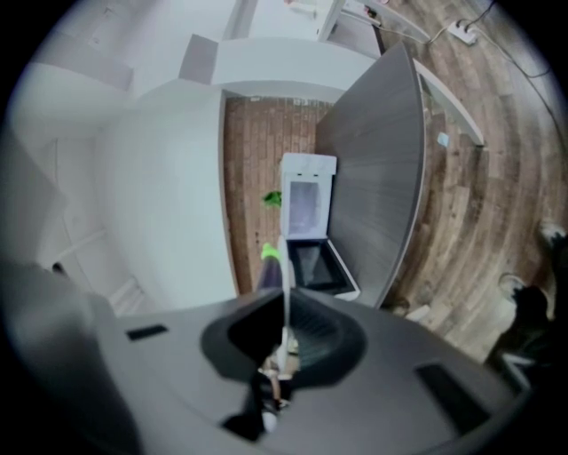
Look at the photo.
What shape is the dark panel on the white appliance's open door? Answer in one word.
Rectangular
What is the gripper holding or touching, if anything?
A dark purple object with a green top
For this image, determine the depth of the microwave at x=309, y=206. Round it. Reply in plain English.
Estimated at 0.88m.
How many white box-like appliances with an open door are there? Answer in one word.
One
Depth-wise, point x=322, y=156 or point x=326, y=105: which comes first? Reply in plain English.
That's point x=322, y=156.
Which is the far one, point x=190, y=208 or point x=310, y=235? Reply in plain English.
The more distant is point x=190, y=208.
